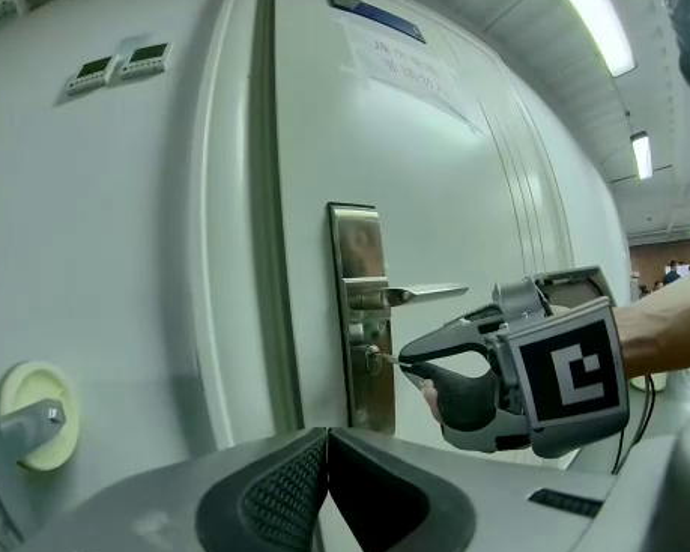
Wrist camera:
For this image, determine the depth of the lock plate at (x=360, y=309). (in cm) Digits only.
27.1
So how far away from us is the point at (x=199, y=336) in this picture in cm? Digits only.
21.1
Which is further into the scene, the point at (x=137, y=328) or the point at (x=400, y=160)?
point at (x=400, y=160)
Of the point at (x=487, y=253) and the point at (x=184, y=349), which has the smaller depth?
point at (x=184, y=349)
The point at (x=451, y=328) — depth in cm? Digits only.
18.7
